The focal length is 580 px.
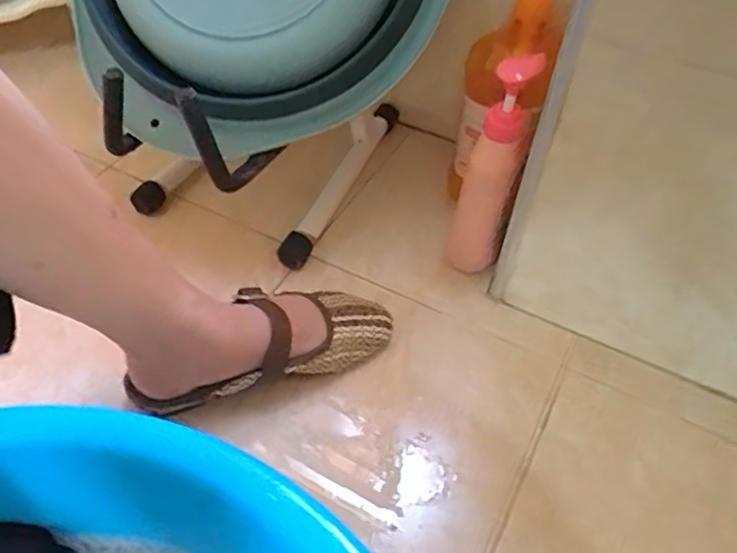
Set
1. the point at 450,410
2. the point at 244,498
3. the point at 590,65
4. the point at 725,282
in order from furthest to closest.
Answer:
the point at 450,410 > the point at 725,282 > the point at 590,65 > the point at 244,498

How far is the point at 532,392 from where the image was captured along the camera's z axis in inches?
21.13

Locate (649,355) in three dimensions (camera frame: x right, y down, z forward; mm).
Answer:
(267, 75, 551)

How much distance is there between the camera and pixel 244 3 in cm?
54.9

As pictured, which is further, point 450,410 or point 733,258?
point 450,410

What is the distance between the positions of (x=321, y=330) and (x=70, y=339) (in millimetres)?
246

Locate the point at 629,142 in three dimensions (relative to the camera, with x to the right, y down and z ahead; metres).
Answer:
(0.200, -0.102, 0.444)

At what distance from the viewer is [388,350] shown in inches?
22.35

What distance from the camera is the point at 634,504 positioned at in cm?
47.6

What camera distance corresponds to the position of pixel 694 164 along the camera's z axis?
42.4 cm

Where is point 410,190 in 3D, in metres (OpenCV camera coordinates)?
(0.052, -0.107, 0.722)

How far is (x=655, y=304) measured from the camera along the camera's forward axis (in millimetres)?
512

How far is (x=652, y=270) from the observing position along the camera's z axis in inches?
19.37

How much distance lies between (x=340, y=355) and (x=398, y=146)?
0.374 metres

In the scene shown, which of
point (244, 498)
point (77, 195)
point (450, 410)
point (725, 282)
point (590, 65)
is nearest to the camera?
point (244, 498)

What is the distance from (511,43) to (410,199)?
20.8 centimetres

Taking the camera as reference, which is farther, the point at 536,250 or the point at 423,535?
the point at 536,250

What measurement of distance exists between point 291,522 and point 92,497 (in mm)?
139

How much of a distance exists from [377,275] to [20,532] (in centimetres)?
39.1

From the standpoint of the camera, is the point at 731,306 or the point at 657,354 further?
the point at 657,354

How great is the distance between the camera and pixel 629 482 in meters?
0.487

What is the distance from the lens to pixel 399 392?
0.541 metres

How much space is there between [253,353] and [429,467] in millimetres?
178
